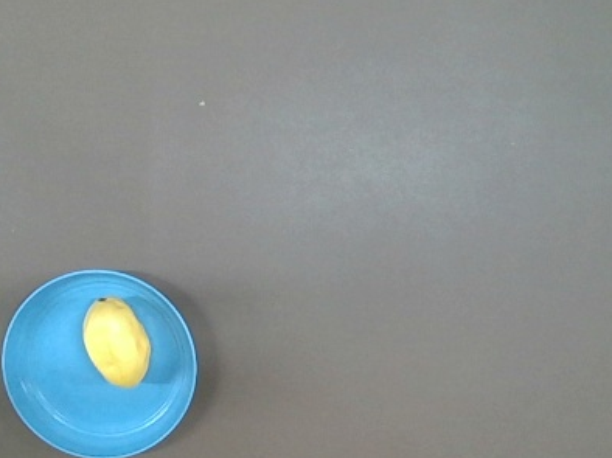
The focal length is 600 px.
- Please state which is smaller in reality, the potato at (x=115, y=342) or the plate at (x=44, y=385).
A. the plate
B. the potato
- B
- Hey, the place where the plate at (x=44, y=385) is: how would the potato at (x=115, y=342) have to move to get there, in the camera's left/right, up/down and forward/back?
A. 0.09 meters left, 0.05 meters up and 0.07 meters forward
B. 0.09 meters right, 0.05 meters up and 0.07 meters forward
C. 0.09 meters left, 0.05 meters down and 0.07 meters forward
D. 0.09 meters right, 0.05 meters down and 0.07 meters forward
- C
